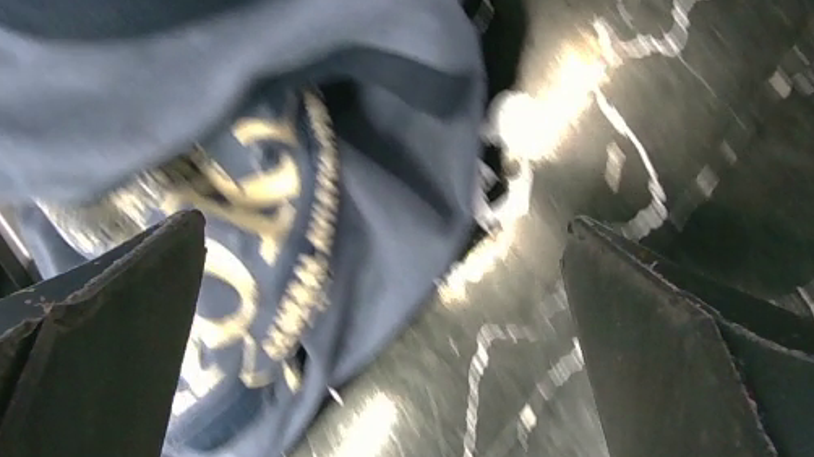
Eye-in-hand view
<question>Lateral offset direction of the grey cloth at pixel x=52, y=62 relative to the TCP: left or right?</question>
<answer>left</answer>
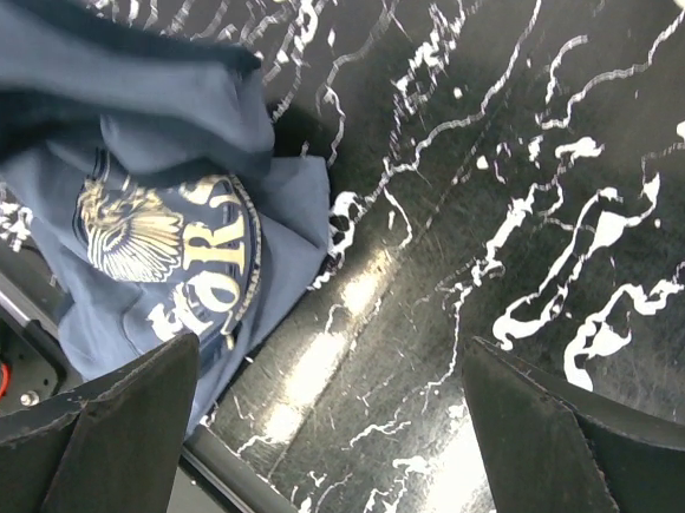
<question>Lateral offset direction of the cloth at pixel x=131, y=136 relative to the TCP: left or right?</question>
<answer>left</answer>
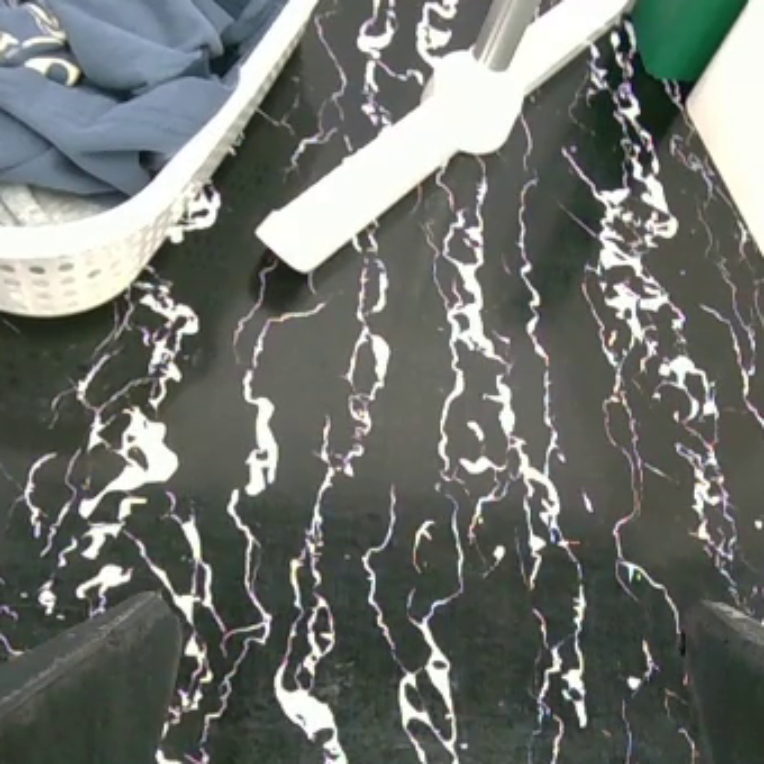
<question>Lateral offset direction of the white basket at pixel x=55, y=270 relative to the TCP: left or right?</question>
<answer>left</answer>
